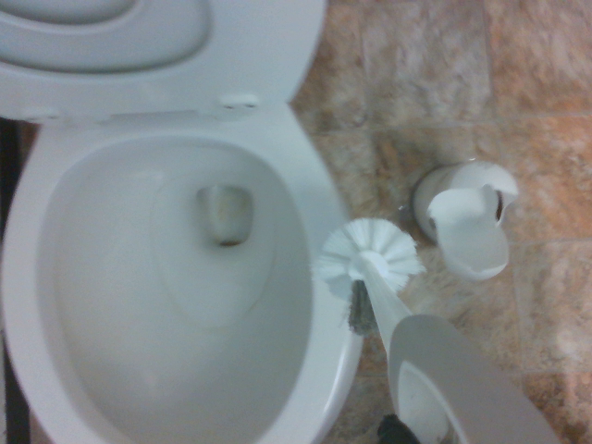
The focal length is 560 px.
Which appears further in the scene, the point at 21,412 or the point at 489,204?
the point at 21,412

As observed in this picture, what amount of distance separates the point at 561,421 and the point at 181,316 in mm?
576

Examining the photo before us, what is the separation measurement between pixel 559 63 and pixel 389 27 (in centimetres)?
26.7

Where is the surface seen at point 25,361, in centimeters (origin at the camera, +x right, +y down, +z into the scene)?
(-27.2, 14.5, 56.7)

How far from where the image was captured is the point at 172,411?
63.6cm

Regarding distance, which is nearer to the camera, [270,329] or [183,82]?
[183,82]

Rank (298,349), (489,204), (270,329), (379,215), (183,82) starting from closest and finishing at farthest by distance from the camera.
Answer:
(183,82)
(298,349)
(270,329)
(489,204)
(379,215)

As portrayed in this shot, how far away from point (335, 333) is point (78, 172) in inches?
12.34

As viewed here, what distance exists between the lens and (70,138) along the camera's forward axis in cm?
57.4

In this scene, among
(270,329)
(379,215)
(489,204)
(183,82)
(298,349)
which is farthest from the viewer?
(379,215)

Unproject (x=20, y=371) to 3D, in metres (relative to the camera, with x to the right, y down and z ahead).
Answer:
(-0.276, 0.156, 0.566)

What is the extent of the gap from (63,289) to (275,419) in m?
0.272

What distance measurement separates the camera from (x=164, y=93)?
1.588 feet

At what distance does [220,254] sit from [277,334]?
6.75 inches

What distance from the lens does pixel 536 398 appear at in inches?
33.08

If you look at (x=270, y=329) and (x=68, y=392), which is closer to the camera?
(x=68, y=392)

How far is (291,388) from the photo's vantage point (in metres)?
0.532

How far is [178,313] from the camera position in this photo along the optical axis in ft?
2.364

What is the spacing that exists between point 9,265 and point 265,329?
28.3 centimetres

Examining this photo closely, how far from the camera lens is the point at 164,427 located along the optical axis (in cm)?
61.5

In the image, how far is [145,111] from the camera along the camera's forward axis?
52.7 cm

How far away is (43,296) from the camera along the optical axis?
22.89 inches

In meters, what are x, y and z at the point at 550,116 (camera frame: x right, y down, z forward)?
(0.391, -0.154, 0.873)
